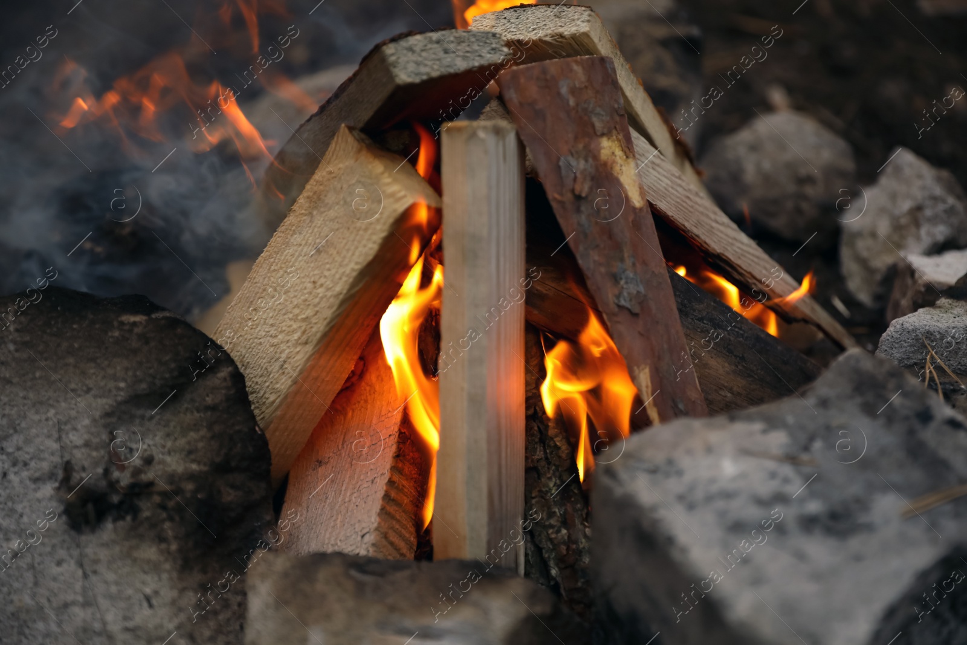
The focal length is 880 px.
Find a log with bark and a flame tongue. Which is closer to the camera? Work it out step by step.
Log with bark: at (604, 216), depth ≈ 53.6 cm
Flame tongue: at (408, 330), depth ≈ 59.8 cm
Depths: 53.6 < 59.8
Closer to the camera: log with bark
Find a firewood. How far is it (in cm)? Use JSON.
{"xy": [483, 345], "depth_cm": 50.5}
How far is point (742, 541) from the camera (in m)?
0.416
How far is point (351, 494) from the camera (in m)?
0.573
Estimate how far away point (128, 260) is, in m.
0.707
